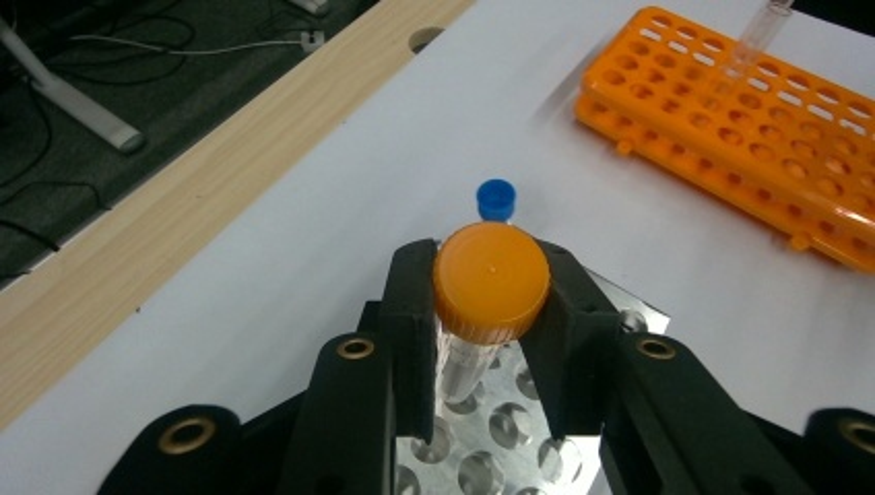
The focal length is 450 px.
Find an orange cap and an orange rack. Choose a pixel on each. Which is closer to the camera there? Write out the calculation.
Orange cap: pixel (490, 262), depth: about 9.3 cm
Orange rack: pixel (770, 145), depth: about 30.4 cm
Comparison: 9.3 < 30.4
Closer to the camera: orange cap
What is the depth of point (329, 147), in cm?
34.9
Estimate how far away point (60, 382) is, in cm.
25.8
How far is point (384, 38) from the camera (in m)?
0.446
